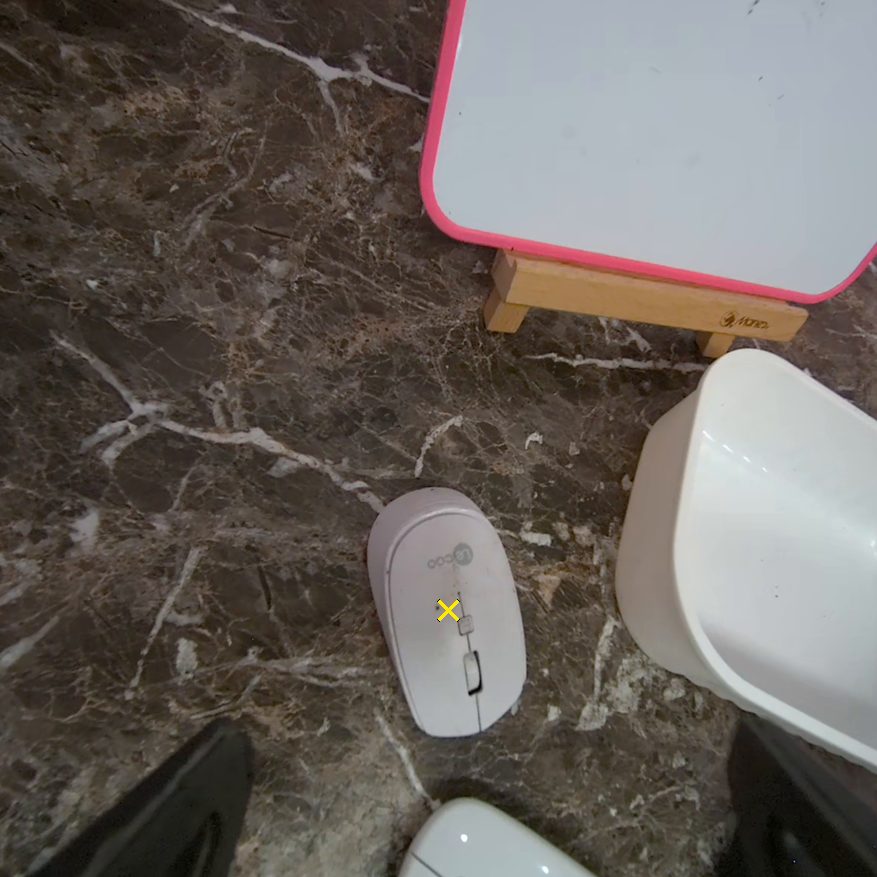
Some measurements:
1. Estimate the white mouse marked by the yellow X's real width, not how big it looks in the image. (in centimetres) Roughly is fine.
6 cm
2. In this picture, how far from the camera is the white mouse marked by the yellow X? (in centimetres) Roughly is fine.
21 cm
